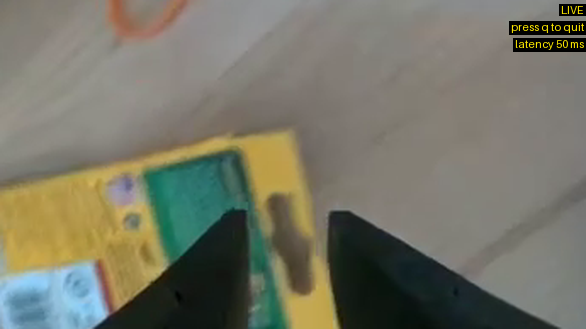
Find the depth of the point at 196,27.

The picture puts the point at 196,27 at a depth of 168 mm.

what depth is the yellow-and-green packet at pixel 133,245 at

In this image, the depth of the yellow-and-green packet at pixel 133,245 is roughly 175 mm.

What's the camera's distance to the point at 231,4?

The point at 231,4 appears at a camera distance of 165 mm.

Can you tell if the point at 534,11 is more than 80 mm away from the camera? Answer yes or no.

Yes.

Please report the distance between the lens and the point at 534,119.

The point at 534,119 has a depth from the camera of 169 mm.

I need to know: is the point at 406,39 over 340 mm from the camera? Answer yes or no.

No.

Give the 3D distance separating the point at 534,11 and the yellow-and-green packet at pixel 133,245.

A string stretched from the point at 534,11 to the yellow-and-green packet at pixel 133,245 would measure 139 mm.

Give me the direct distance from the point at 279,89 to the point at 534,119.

The vector from the point at 279,89 to the point at 534,119 has a length of 76 mm.

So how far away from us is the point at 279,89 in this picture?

Relative to the camera, the point at 279,89 sits at a depth of 171 mm.

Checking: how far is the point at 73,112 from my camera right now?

In this image, the depth of the point at 73,112 is roughly 178 mm.

